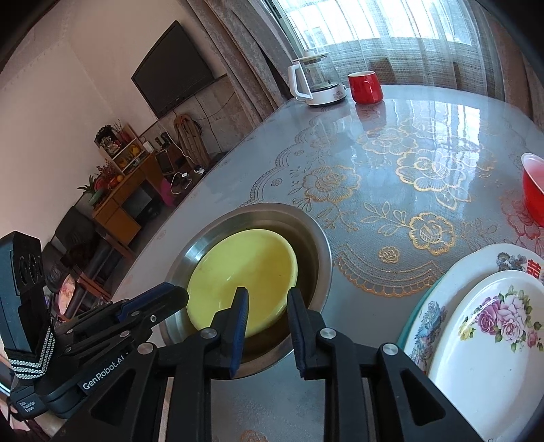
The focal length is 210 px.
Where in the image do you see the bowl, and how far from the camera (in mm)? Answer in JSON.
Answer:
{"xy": [241, 272], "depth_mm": 206}

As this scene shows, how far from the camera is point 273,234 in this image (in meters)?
0.196

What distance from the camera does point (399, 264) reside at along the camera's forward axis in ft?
0.552

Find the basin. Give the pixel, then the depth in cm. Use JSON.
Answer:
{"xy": [316, 238], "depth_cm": 16.3}

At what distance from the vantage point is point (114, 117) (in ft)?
6.487

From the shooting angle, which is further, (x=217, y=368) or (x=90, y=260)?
(x=90, y=260)

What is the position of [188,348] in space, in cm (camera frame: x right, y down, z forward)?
(-3.1, 4.3, 6.9)

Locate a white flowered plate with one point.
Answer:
[490,340]

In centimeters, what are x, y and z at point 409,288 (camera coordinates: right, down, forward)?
(12.5, 4.5, 15.0)

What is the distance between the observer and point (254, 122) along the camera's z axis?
1225 millimetres

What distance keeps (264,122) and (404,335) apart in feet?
2.284

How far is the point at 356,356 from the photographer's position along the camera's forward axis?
0.203 feet

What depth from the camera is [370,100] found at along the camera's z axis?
412 mm

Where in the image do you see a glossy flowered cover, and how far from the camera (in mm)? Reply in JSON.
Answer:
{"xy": [425, 163], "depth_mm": 226}

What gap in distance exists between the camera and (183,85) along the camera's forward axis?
122.8 centimetres

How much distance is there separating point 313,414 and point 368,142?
395mm

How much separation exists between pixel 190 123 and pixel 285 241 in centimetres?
183.3

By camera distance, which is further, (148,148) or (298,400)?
(148,148)

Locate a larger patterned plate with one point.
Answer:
[476,262]

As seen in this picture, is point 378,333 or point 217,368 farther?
point 378,333

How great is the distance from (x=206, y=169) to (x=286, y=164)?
1.522 m

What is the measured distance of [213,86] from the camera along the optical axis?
1201 millimetres
